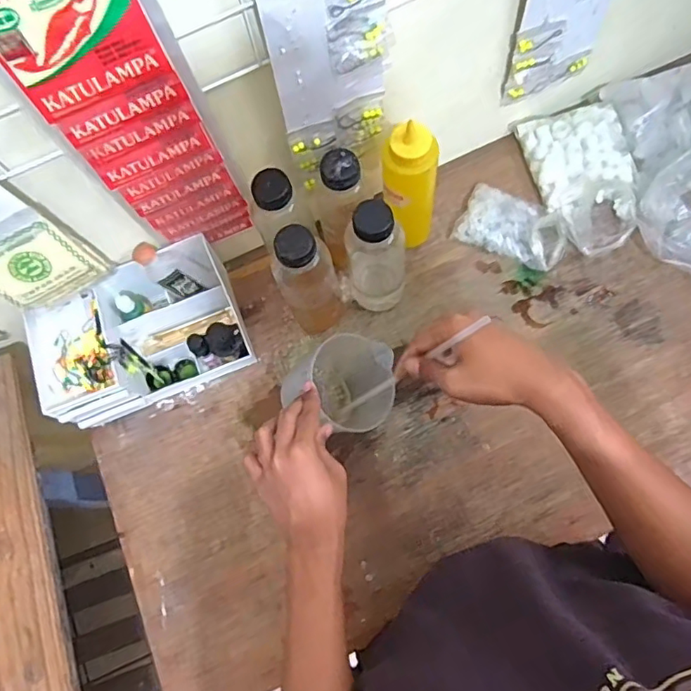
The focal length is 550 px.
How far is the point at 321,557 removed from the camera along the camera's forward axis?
0.461 metres

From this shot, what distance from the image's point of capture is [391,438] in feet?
2.151

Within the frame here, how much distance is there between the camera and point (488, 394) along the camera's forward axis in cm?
42.9

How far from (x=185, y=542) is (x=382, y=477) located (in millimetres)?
240

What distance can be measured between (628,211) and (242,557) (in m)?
0.622

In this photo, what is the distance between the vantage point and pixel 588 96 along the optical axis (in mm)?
736

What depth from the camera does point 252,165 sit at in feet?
1.891

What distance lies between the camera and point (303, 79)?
1.581 feet

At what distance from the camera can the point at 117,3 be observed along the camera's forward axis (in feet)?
1.144

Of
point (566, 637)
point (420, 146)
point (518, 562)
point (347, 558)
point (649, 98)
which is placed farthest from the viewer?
point (649, 98)

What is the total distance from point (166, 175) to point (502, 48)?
38.9 centimetres

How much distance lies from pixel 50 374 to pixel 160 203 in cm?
24.4

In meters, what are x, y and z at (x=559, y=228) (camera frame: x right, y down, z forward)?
(0.268, -0.146, 0.697)

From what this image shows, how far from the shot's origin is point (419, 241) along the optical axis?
27.81 inches

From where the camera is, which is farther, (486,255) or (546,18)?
(486,255)

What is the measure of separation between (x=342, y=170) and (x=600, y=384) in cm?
38.8

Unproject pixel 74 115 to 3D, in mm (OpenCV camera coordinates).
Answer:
(-200, -169, 401)

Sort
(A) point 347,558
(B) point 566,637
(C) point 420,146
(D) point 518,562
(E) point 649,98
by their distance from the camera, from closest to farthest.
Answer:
(B) point 566,637 < (D) point 518,562 < (C) point 420,146 < (A) point 347,558 < (E) point 649,98

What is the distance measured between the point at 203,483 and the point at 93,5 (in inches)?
19.55

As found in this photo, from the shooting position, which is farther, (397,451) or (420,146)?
(397,451)

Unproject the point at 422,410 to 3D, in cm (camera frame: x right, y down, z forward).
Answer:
(9.1, 7.7, 66.4)

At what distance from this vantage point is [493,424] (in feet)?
2.133

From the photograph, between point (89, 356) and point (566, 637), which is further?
point (89, 356)
